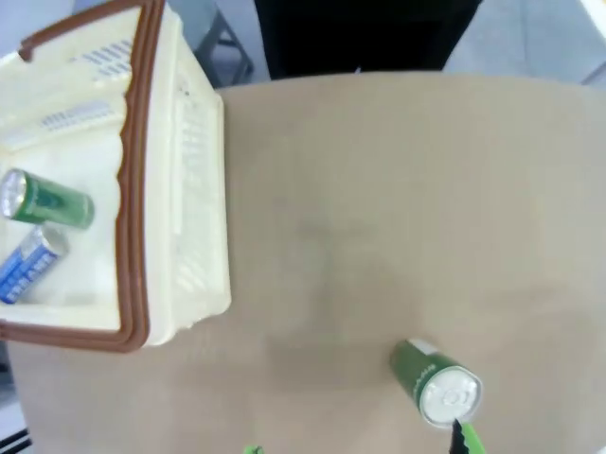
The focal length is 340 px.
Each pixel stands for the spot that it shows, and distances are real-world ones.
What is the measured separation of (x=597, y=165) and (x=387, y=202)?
1.228 ft

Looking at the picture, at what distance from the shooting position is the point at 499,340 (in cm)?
43.4

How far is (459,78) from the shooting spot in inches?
13.86

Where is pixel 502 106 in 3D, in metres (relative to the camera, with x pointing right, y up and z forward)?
(0.251, 0.159, 0.362)

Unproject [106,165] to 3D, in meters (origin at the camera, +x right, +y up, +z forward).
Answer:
(-0.224, 0.076, 0.343)

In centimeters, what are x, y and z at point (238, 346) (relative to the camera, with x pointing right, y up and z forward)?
(-8.0, -14.2, 40.4)

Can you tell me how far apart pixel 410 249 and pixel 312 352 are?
0.573 feet

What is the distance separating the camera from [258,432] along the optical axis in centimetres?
43.8

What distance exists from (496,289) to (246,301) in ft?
1.087

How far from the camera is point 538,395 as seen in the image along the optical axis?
410 millimetres

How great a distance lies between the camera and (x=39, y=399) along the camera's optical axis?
408mm

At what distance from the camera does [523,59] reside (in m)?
1.185

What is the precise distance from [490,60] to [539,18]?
46.6 cm

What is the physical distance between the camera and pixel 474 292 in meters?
0.412

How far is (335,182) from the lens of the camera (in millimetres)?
369

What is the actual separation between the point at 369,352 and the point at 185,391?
0.833 ft

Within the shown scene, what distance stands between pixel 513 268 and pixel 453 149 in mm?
189

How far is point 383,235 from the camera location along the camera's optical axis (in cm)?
38.6
